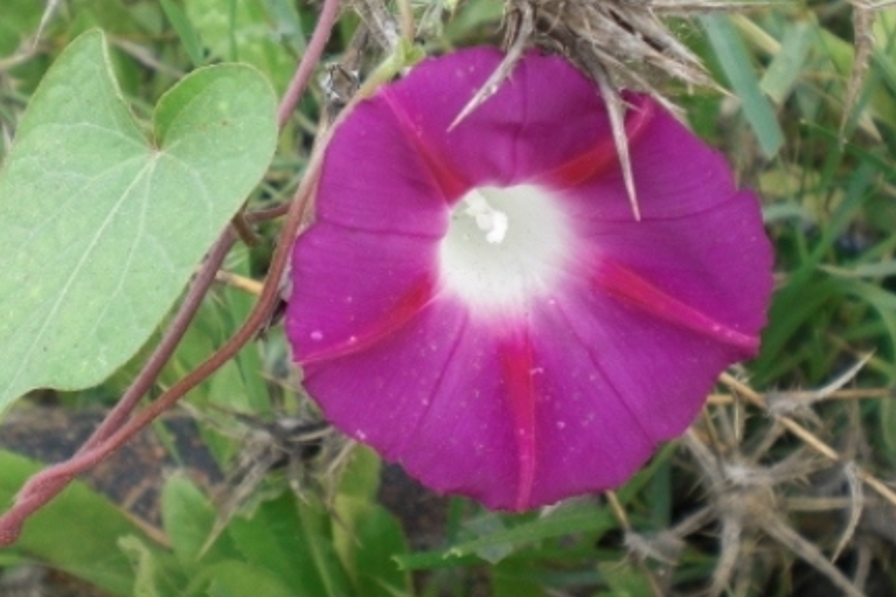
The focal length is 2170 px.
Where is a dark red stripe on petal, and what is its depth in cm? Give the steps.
Location: (522, 410)
Endpoints: (522, 325), (526, 508)
Span in the image = √((526 - 522)² + (508 - 325)²) = 183 px
Physical span ≈ 2.2 cm
Distance = focal length · physical span / span in the image = 2170 · 2.2 / 183 = 26.1 cm
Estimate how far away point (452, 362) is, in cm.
26.0
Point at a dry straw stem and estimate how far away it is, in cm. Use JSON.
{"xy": [863, 473], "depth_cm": 30.2}
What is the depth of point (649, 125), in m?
0.25
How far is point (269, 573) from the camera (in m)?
0.31
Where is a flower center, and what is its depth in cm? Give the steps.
Location: (506, 246)
Endpoints: (445, 286), (564, 209)
Span in the image = √((564 - 445)² + (286 - 209)²) = 142 px
Physical span ≈ 1.8 cm
Distance = focal length · physical span / span in the image = 2170 · 1.8 / 142 = 27.5 cm
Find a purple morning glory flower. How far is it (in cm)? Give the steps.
Location: (520, 281)
Endpoints: (296, 269), (766, 294)
Span in the image = √((766 - 296)² + (294 - 269)²) = 471 px
Physical span ≈ 5.6 cm
Distance = focal length · physical span / span in the image = 2170 · 5.6 / 471 = 25.8 cm
